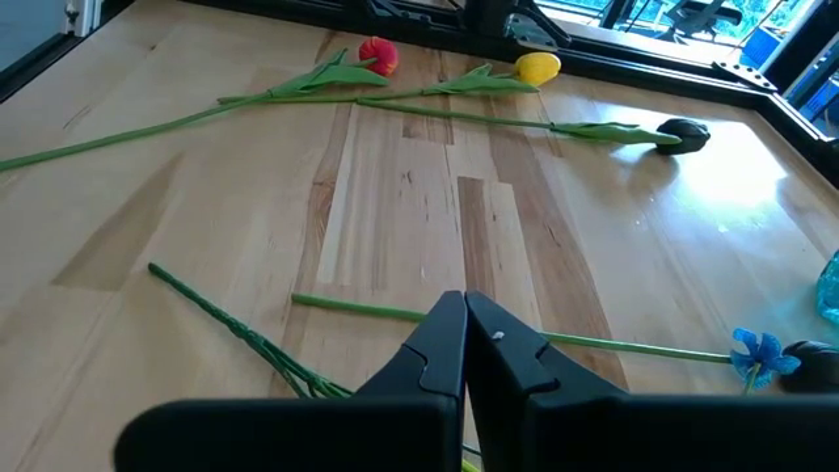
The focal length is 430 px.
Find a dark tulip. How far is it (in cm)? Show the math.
Location: (679, 126)
Edge pixels: (683, 118), (683, 152)
Span in the image = 152 - 118 = 34 px
Real span ≈ 3.2 cm
Depth = focal length × real span / span in the image = 430 × 3.2 / 34 = 40.5 cm
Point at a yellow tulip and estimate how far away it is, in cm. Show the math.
Location: (538, 64)
Edge pixels: (514, 69), (559, 69)
Span in the image = 559 - 514 = 45 px
Real span ≈ 4.7 cm
Depth = focal length × real span / span in the image = 430 × 4.7 / 45 = 44.9 cm
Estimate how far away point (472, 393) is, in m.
0.092
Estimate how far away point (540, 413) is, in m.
0.054
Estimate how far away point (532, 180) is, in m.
0.345
